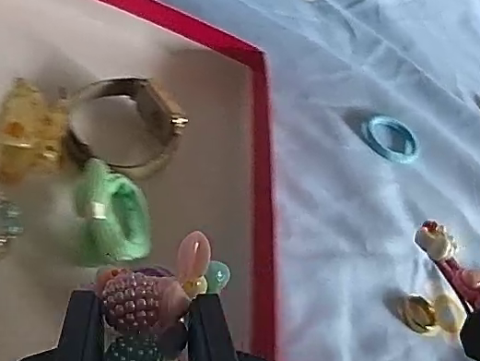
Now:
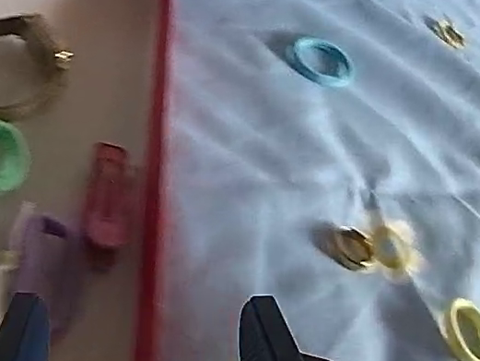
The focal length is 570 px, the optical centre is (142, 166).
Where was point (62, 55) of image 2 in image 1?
[178, 121]
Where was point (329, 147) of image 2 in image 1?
[398, 220]
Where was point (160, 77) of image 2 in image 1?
[262, 148]
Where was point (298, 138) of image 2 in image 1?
[373, 210]
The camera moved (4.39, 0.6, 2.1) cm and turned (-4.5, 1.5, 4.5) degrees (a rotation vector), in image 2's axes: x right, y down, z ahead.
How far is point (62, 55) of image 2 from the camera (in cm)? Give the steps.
Match in image 1: (178, 121)
Lens distortion: small
Without the rotation = (178, 121) rotated by (4.5, -1.5, -4.5) degrees = (158, 74)
Disparity in x = 158 − 62 = 96 px
Pixels from centre = 158 − 142 = 16 px
Depth = (focal length × move right − pixels from centre × move ahead) ÷ disparity = (570 × 4.39 − 16 × 2.1) ÷ 96 = (2502.3 − 33.6) ÷ 96 = 2468.7 ÷ 96 = 25.7 cm
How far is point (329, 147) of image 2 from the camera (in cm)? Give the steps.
Match in image 1: (398, 220)
Lens distortion: too large to triangulate
Estimated depth ≈ 30.3 cm
